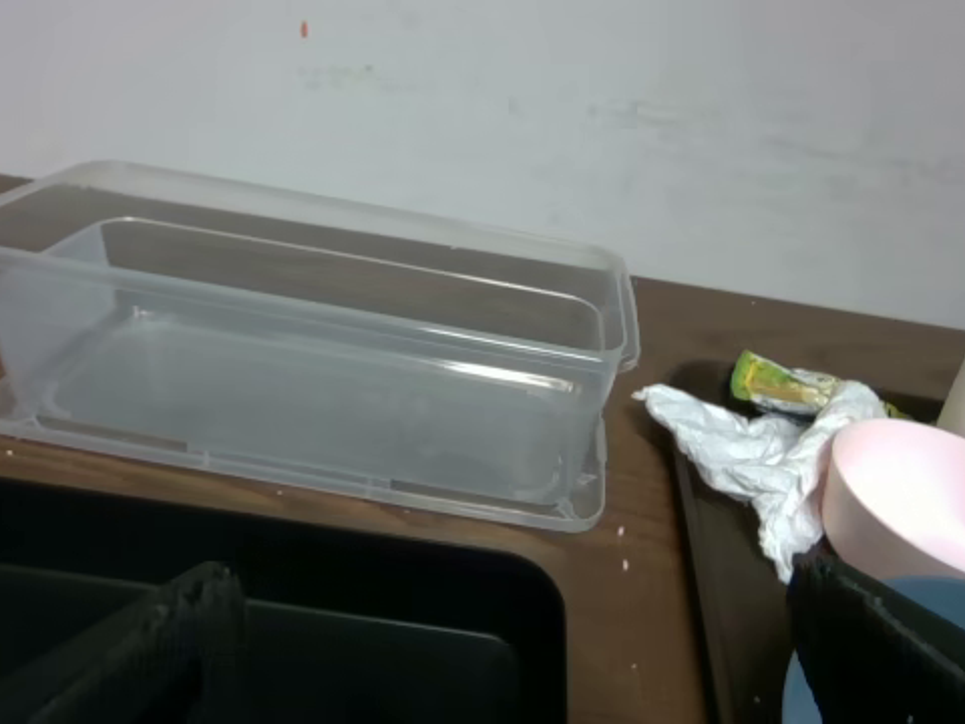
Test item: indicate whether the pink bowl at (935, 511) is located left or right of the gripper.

In the photo, the pink bowl at (935, 511) is found to the right of the gripper.

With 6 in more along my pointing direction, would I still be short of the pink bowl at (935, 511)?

yes

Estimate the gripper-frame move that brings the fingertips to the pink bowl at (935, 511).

Using the gripper's own axes, the move from the fingertips to the pink bowl at (935, 511) is 9.6 in right, 6.6 in down and 8.9 in forward.

